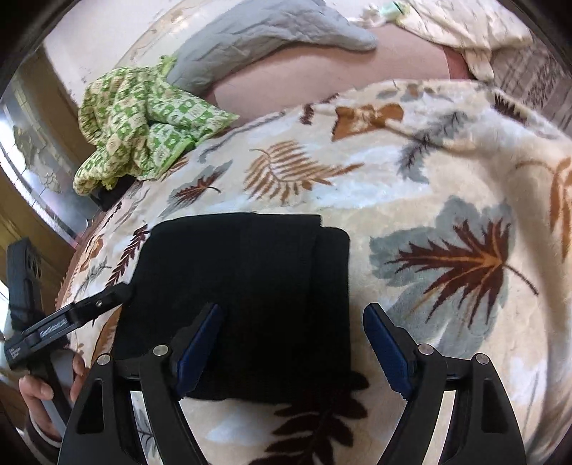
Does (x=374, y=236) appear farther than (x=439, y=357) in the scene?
Yes

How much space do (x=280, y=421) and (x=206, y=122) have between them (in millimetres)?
566

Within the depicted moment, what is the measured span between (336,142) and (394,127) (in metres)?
0.09

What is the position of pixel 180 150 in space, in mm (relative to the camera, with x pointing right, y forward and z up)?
(-278, 461, 242)

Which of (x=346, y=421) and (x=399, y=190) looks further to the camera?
(x=399, y=190)

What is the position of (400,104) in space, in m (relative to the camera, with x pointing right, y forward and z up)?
(0.180, 0.276, 0.237)

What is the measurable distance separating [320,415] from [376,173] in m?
0.22

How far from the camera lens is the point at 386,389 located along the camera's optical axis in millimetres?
98

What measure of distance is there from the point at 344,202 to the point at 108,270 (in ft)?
1.40

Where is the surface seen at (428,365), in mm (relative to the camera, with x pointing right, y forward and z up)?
(50, 60, -43)

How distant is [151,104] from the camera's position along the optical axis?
43.1 centimetres

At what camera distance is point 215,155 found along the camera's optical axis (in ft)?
1.33

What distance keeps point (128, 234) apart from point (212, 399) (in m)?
0.37

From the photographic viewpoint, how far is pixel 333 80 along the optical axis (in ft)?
1.33

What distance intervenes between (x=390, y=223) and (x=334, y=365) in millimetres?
121

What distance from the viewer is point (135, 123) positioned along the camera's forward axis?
0.40 meters

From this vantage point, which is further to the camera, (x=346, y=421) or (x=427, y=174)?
(x=427, y=174)

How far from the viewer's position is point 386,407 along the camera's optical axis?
90mm

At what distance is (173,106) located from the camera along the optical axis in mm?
436

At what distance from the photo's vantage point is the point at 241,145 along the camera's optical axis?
1.260ft

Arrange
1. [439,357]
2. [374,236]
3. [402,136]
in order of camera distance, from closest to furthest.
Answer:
1. [439,357]
2. [374,236]
3. [402,136]

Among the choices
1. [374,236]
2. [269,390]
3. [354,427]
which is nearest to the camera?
[354,427]

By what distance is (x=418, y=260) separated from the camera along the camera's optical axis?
14.2 centimetres
